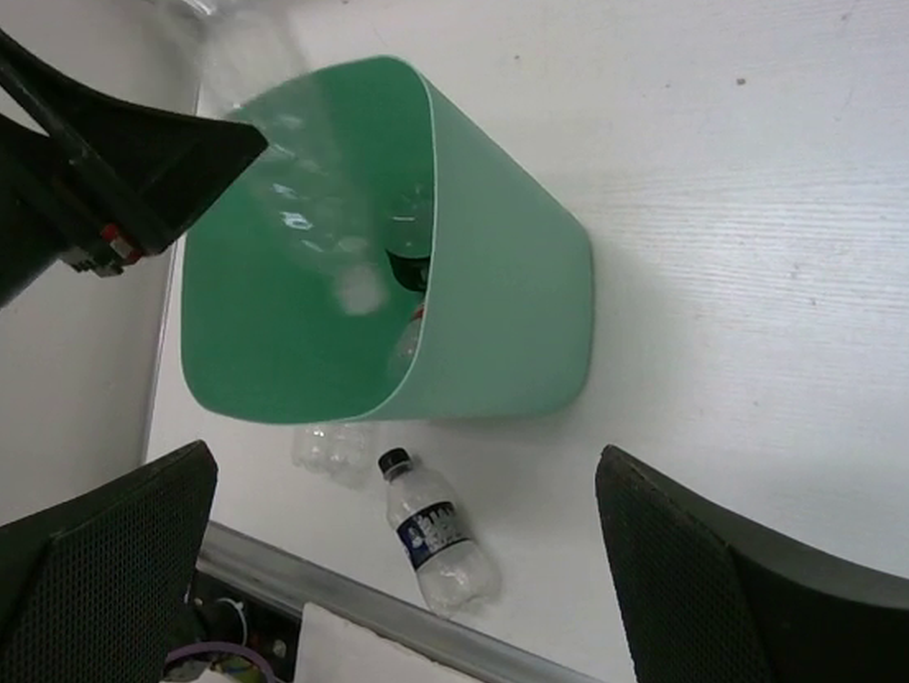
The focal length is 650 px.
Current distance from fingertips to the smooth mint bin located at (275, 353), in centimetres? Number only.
34.3

